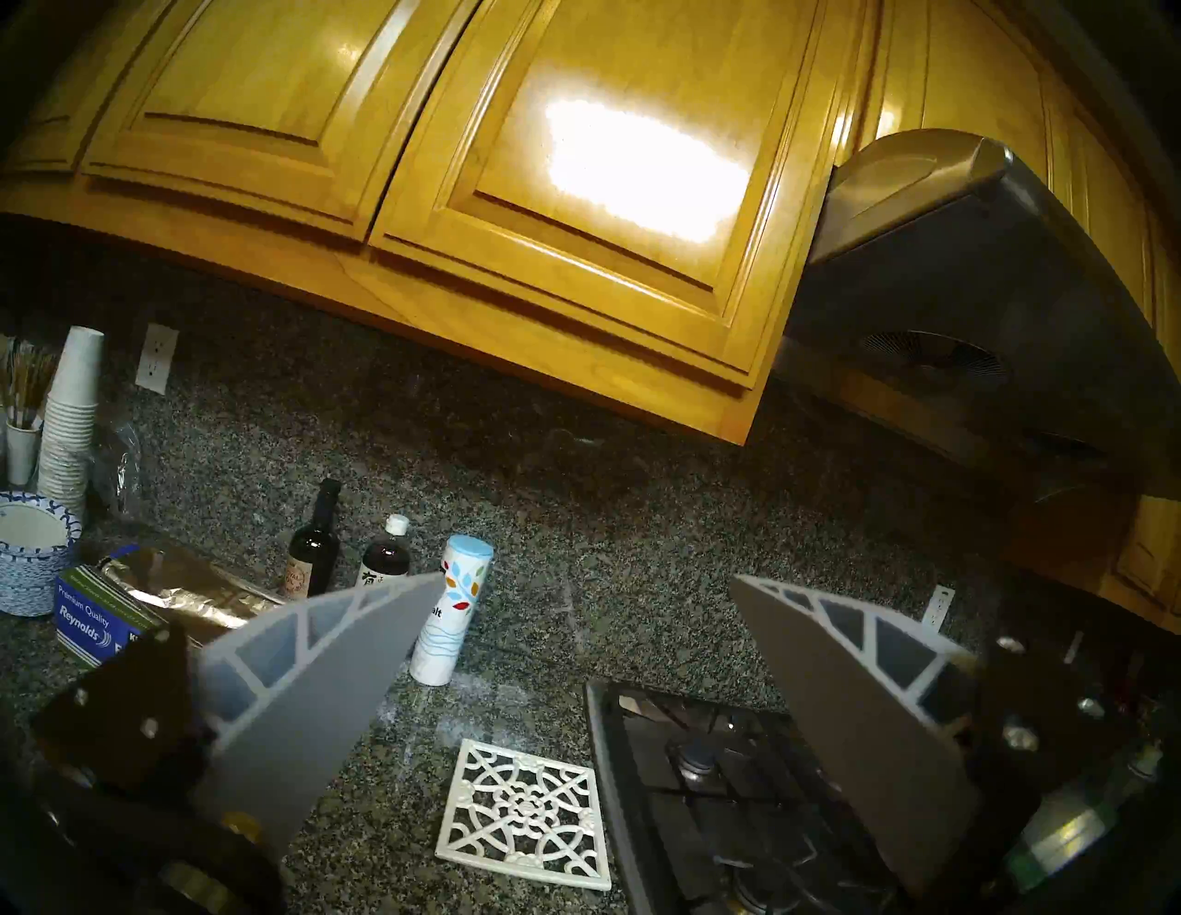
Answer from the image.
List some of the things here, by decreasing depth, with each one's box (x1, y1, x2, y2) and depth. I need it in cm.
white electrical outlet: [922, 585, 955, 631], 90.7 cm
bottle with white cap: [355, 514, 411, 586], 63.0 cm
dark glass bottle: [282, 479, 340, 598], 63.0 cm
white electrical outlet: [136, 323, 178, 395], 62.6 cm
stack of paper cups: [410, 535, 494, 686], 60.3 cm
black gas stove: [586, 679, 910, 915], 50.5 cm
white square trivet: [435, 739, 611, 890], 42.7 cm
wooden cabinet: [371, 0, 867, 388], 42.0 cm

